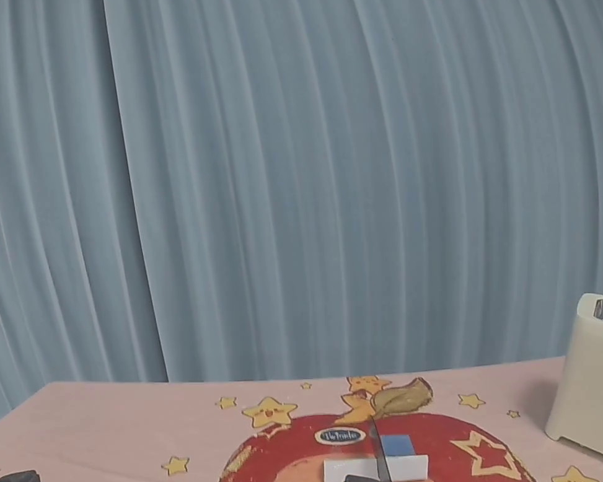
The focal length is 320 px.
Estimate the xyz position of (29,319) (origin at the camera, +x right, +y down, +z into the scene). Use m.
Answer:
(-1.159, 0.296, 1.030)

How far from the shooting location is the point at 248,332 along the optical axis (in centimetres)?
107.9

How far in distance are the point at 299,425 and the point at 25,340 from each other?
141.5 cm

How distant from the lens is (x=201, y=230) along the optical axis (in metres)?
1.007

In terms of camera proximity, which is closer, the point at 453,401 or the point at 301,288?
the point at 453,401

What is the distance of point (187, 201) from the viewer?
1.010m

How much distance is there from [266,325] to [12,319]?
118.5 centimetres

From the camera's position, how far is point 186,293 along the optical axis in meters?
1.038

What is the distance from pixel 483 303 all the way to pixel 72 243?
1476 millimetres

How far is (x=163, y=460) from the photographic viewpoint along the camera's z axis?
0.324m

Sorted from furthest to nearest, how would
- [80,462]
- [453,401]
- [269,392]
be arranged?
[269,392]
[453,401]
[80,462]

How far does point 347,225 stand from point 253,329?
1.515ft

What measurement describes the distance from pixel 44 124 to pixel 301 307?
1169 millimetres

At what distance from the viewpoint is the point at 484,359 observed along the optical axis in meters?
1.087

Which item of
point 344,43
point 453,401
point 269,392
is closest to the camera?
point 453,401

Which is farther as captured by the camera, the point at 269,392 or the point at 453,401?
the point at 269,392

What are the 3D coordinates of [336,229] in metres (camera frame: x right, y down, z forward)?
(0.105, -0.035, 1.018)

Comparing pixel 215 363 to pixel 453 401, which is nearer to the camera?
pixel 453 401

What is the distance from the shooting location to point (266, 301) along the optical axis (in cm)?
104.9

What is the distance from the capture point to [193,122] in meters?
0.980

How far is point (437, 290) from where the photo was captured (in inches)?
41.26

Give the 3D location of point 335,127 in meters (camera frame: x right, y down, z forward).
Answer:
(0.110, -0.336, 0.998)

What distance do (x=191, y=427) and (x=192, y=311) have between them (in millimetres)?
682
